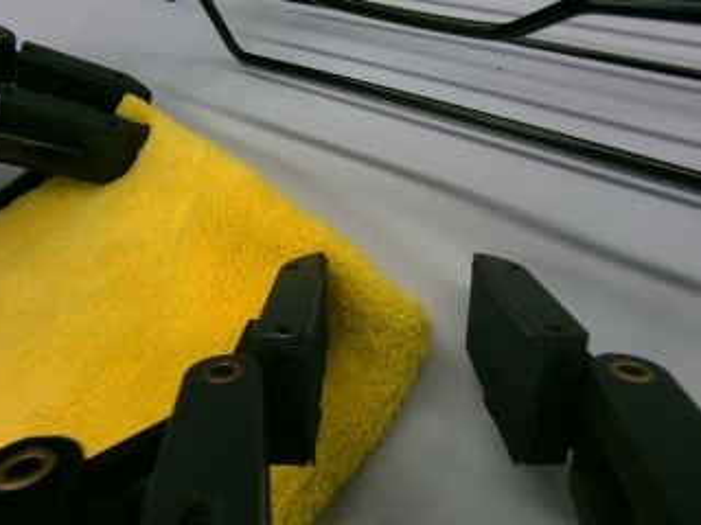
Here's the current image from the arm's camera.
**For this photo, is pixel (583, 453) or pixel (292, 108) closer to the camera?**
pixel (583, 453)

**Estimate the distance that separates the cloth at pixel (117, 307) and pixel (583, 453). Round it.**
11 cm

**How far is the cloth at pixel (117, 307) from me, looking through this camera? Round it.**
12 cm

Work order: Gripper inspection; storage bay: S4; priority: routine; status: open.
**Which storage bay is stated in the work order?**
Storage bay S4

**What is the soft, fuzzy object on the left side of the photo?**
It is a yellow cloth or towel.

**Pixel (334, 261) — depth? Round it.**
10 cm

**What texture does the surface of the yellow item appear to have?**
Its surface appears soft and fuzzy, with a short, plush pile.

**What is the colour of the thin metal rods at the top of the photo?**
Black

